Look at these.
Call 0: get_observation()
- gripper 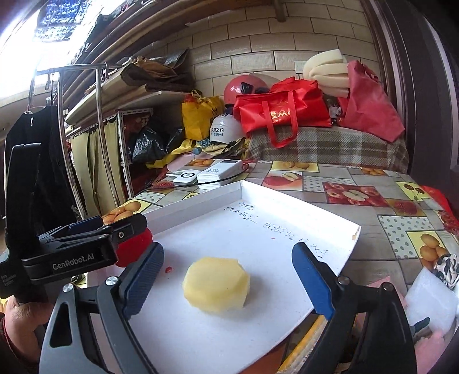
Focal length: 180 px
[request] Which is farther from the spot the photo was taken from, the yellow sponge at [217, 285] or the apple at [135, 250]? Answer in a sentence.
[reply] Of the yellow sponge at [217, 285] and the apple at [135, 250], the more distant from the viewpoint is the apple.
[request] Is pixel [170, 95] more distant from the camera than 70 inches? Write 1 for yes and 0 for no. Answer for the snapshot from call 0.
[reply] 0
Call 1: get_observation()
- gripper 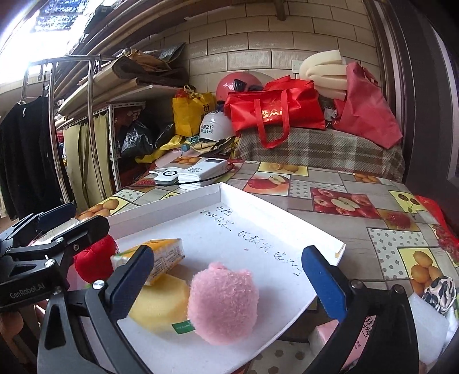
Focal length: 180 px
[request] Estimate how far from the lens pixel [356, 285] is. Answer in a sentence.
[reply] The camera is separated from pixel [356, 285] by 2.4 inches.
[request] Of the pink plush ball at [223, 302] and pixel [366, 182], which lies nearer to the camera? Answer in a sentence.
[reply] Between the pink plush ball at [223, 302] and pixel [366, 182], the one more in the foreground is the pink plush ball at [223, 302].
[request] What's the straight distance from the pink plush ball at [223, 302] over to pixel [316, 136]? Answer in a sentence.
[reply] The Euclidean distance from the pink plush ball at [223, 302] to pixel [316, 136] measures 26.0 inches.
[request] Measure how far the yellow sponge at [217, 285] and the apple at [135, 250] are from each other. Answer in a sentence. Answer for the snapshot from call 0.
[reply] The direct distance between the yellow sponge at [217, 285] and the apple at [135, 250] works out to 4.0 inches.
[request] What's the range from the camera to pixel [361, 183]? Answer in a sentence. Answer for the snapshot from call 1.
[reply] The depth of pixel [361, 183] is 16.2 inches.
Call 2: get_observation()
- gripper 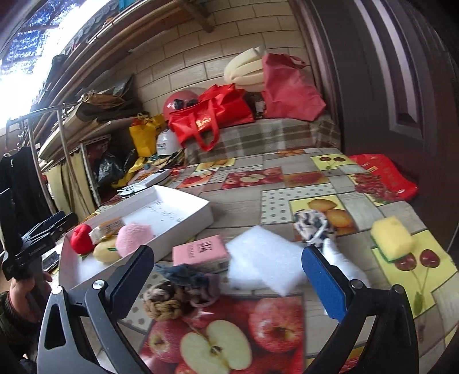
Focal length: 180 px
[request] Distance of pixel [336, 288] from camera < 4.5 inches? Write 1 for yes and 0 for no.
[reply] 1
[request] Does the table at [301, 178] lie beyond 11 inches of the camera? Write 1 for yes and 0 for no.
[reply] 1
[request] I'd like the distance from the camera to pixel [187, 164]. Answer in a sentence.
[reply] The depth of pixel [187, 164] is 35.1 inches.
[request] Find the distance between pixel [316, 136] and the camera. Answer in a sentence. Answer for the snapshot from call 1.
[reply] The camera sees pixel [316, 136] at a depth of 23.1 inches.
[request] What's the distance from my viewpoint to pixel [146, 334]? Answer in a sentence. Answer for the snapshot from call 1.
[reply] The distance from the camera to pixel [146, 334] is 4.5 inches.
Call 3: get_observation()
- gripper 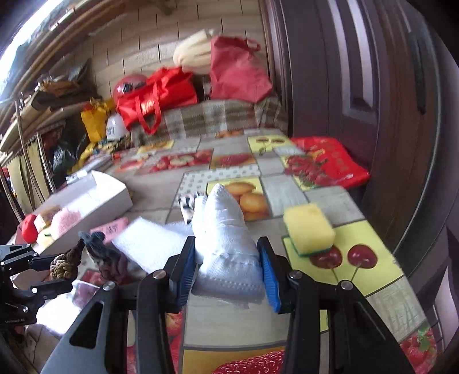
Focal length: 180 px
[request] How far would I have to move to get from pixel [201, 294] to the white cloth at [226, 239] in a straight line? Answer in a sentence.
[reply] The segment joining pixel [201, 294] and the white cloth at [226, 239] has a length of 1.4 inches.
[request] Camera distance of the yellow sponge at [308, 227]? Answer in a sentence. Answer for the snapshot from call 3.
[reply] The z-distance from the camera to the yellow sponge at [308, 227] is 6.7 inches.
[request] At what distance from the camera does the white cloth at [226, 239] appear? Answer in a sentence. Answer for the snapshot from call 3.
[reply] The white cloth at [226, 239] lies at roughly 4.0 inches from the camera.
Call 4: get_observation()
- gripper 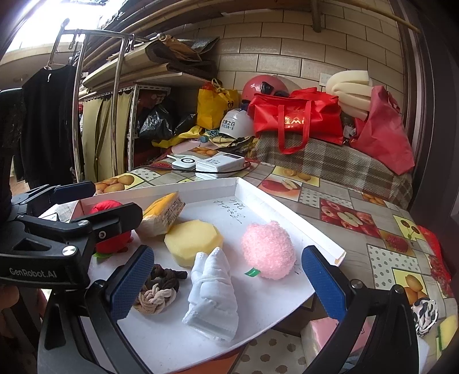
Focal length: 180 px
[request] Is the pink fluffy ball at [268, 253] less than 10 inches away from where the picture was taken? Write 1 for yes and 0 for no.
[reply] 1
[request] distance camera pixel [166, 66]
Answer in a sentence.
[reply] Pixel [166, 66] has a depth from the camera of 23.9 inches.
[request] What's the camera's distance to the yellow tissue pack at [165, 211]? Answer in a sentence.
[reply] The camera depth at the yellow tissue pack at [165, 211] is 8.3 inches.
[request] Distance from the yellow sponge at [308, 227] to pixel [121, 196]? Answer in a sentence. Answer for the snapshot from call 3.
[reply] Measured point to point, pixel [121, 196] and the yellow sponge at [308, 227] are 11.4 inches apart.
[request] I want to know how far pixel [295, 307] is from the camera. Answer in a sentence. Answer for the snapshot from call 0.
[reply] The estimated depth of pixel [295, 307] from the camera is 5.6 inches.
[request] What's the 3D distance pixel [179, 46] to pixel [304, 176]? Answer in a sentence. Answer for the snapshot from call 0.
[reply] The actual distance between pixel [179, 46] and pixel [304, 176] is close to 50.7 inches.
